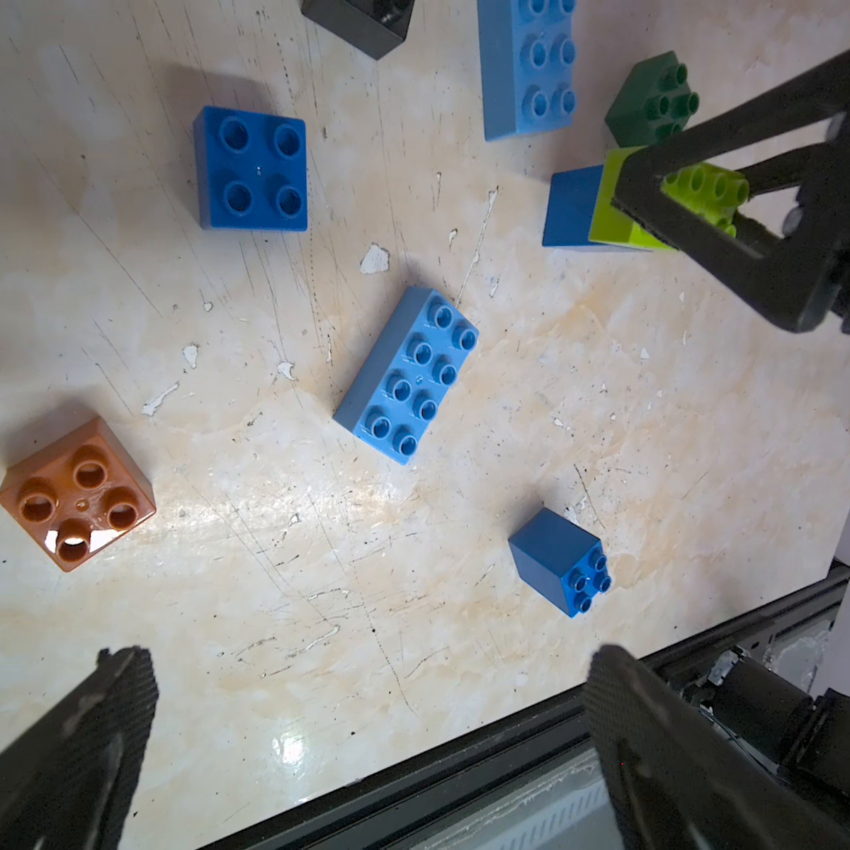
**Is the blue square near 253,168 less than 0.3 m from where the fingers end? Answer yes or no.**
Yes.

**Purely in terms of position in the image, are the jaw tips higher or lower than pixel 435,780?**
Higher.

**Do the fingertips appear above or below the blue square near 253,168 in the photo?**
Below.

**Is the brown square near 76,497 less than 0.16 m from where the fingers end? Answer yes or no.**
Yes.

